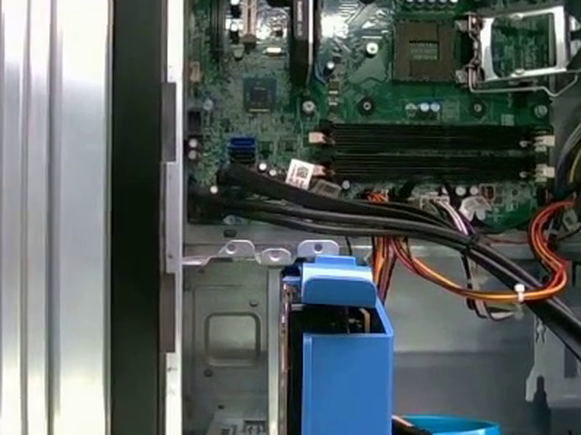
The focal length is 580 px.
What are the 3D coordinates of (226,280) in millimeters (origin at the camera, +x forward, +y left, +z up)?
(391, 43, -43)

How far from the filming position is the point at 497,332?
399 mm

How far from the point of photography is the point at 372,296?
0.440 feet

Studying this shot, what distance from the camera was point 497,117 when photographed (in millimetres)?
388

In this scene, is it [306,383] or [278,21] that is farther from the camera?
[278,21]

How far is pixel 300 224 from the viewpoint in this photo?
311 mm

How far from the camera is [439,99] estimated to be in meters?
0.387

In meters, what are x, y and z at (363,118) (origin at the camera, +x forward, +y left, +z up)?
(0.385, -0.048, 0.065)

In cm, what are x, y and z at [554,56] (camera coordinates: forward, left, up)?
(37.6, -17.1, 10.5)

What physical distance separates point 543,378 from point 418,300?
0.311 feet

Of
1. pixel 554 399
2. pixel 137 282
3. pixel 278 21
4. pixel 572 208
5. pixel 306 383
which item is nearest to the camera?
pixel 306 383

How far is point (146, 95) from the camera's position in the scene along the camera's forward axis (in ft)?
0.740

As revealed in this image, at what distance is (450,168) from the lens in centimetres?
37.9

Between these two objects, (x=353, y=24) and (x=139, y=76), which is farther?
(x=353, y=24)

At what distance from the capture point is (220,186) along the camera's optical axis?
37.1 cm

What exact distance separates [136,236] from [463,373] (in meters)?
0.271

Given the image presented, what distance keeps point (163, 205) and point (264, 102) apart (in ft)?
0.571

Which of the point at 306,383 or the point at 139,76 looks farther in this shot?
the point at 139,76

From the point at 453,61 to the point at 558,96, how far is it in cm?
8.1

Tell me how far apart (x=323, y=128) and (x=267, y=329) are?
139 millimetres

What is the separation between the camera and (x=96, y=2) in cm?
40.3

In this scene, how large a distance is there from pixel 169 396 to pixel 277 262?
0.069 metres

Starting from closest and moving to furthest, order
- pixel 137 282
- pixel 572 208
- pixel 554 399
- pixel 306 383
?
pixel 306 383 < pixel 137 282 < pixel 554 399 < pixel 572 208
